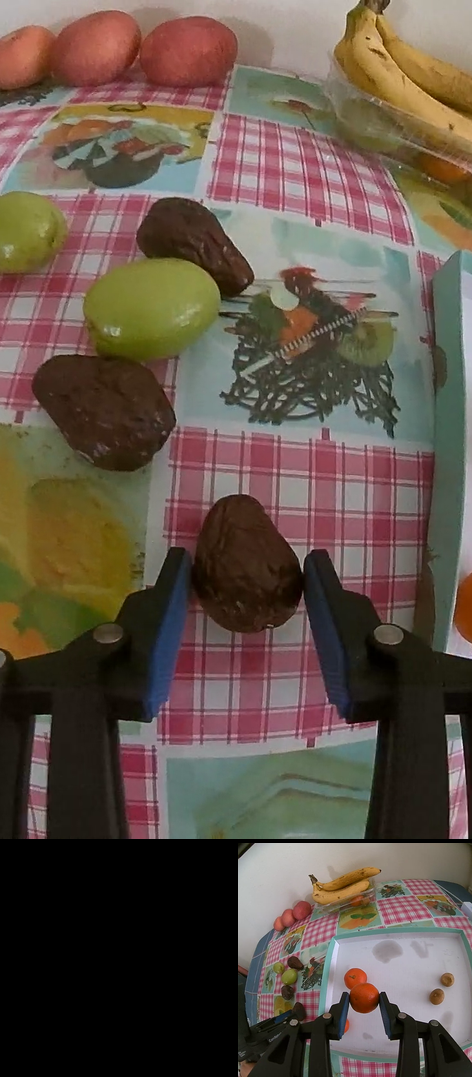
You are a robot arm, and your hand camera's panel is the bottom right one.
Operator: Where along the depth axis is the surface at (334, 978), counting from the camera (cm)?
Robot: Approximately 22.5 cm.
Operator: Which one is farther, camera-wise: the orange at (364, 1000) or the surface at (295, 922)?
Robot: My answer is the surface at (295, 922).
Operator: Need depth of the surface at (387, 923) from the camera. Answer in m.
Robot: 0.237 m.
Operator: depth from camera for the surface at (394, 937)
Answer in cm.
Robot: 21.3 cm.
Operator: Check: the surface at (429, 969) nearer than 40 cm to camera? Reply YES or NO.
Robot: YES
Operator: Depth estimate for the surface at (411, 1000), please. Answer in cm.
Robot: I'd estimate 15.8 cm.
